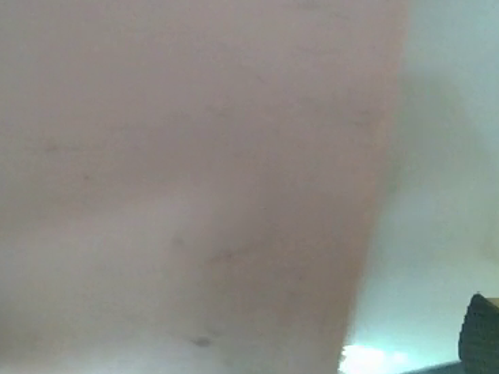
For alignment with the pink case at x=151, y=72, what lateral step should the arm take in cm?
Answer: Left by 0.8 centimetres
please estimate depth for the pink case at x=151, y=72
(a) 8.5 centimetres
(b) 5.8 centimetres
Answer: a
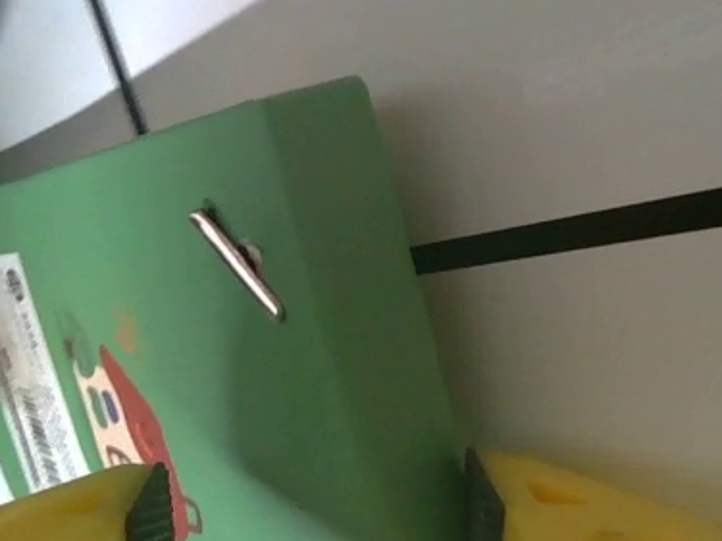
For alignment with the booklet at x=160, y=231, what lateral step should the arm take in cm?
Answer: Left by 1.8 centimetres
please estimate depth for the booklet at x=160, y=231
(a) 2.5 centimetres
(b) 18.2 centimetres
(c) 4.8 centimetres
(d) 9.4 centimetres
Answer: d
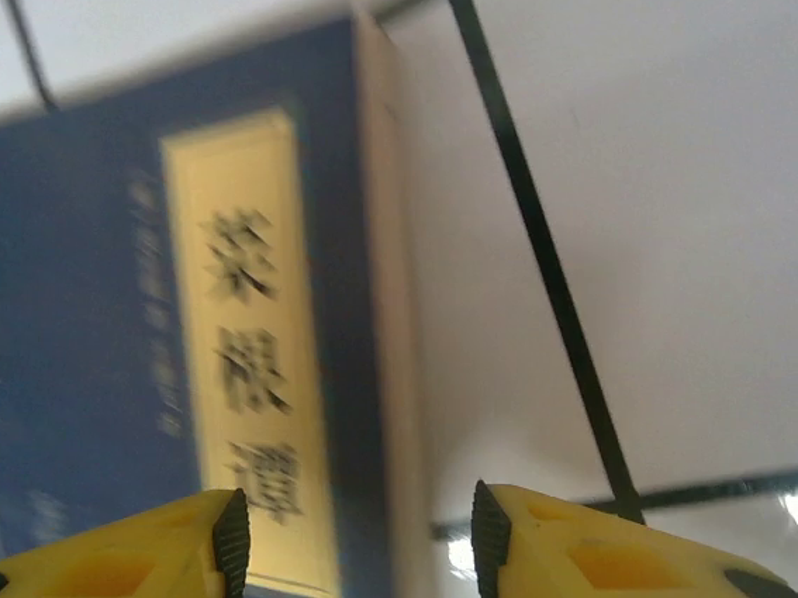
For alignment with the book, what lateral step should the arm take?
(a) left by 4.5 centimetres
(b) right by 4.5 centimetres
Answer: a
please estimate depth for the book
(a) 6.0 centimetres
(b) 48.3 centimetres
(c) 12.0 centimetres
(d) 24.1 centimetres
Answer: c
